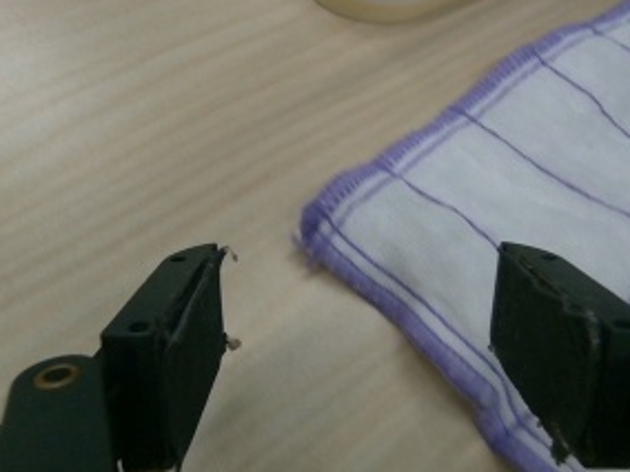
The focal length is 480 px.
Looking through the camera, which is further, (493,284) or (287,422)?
(493,284)

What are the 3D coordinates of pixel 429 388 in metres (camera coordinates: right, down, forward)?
(0.031, 0.042, 0.131)

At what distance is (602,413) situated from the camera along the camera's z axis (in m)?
0.07

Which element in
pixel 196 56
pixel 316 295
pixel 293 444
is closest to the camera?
pixel 293 444

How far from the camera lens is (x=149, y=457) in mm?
70

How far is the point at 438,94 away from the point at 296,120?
5.8cm

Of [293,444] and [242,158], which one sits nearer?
[293,444]

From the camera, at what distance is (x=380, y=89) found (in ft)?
0.62

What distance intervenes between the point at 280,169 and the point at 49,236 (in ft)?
0.24

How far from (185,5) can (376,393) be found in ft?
0.58

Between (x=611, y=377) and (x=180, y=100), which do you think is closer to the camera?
(x=611, y=377)

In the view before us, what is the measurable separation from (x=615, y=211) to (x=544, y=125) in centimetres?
4.2

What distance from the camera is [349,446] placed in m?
0.12

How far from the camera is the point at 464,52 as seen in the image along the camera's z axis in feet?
0.67

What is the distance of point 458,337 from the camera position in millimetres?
139

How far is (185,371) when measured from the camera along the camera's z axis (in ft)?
0.25

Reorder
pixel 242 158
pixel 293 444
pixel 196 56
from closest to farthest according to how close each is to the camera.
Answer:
pixel 293 444 → pixel 242 158 → pixel 196 56

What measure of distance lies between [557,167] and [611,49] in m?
0.08

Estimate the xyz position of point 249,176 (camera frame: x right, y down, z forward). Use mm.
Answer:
(-22, -20, 163)

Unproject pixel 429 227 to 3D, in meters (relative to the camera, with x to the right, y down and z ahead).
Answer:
(0.037, -0.003, 0.158)

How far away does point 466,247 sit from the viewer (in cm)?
15.5

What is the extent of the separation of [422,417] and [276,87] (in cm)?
12.8

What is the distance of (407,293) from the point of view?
0.14m
